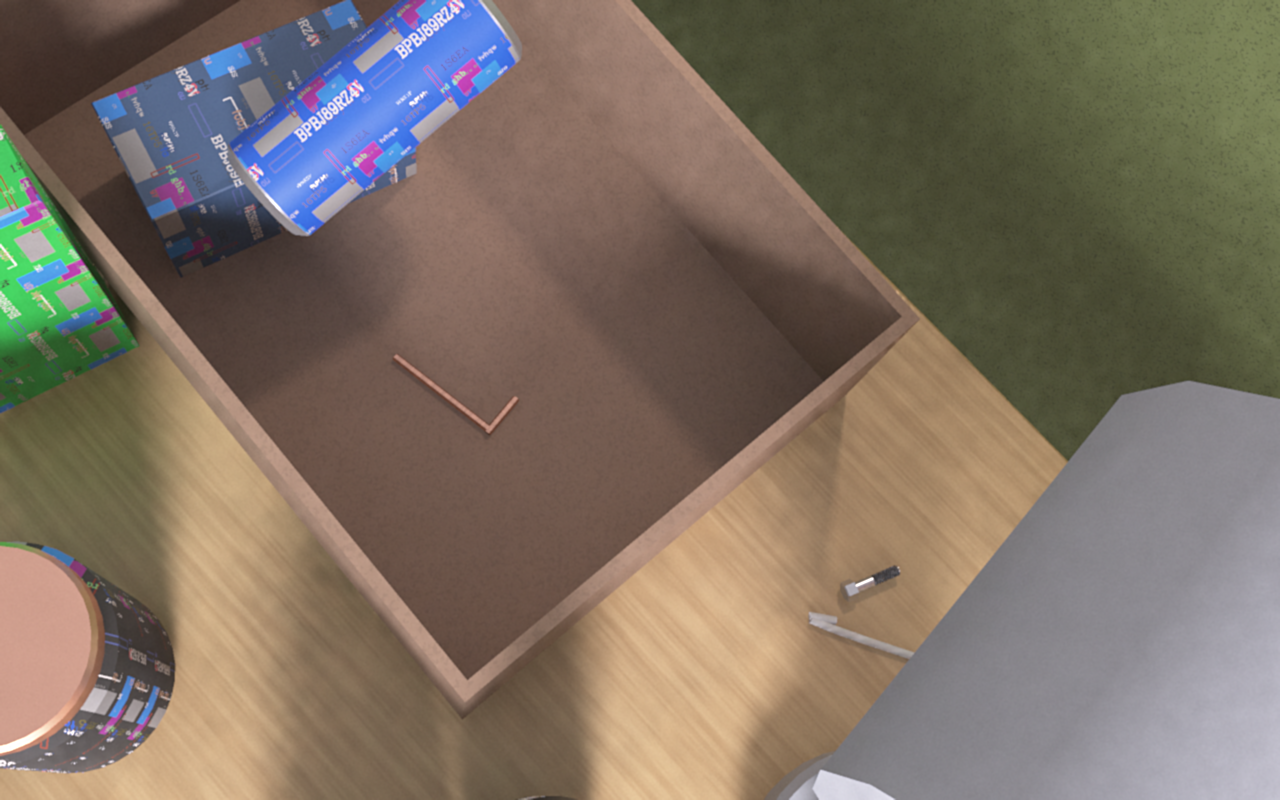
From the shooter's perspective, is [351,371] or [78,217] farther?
[351,371]

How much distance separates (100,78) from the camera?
0.709 meters

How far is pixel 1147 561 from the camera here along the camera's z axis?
0.249 m

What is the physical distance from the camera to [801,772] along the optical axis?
637mm

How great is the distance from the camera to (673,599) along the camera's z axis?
683 mm

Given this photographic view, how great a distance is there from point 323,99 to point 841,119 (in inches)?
27.19

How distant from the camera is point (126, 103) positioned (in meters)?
0.638

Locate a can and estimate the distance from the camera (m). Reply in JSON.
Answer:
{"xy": [371, 106], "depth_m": 0.592}

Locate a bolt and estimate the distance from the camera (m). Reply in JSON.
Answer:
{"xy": [866, 583], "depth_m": 0.691}

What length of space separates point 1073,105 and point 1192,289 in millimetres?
163

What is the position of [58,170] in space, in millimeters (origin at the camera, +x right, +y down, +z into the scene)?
(-298, -118, 700)

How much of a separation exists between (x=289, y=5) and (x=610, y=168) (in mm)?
196

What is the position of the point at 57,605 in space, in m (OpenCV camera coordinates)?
(-0.217, 0.077, 0.509)

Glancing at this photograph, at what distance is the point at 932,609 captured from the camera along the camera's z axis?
2.295 feet

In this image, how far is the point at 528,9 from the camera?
0.721m

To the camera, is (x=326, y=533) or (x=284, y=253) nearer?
(x=326, y=533)

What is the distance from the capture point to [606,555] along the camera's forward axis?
26.85 inches

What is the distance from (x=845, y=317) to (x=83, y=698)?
1.220ft

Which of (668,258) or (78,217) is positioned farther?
(668,258)
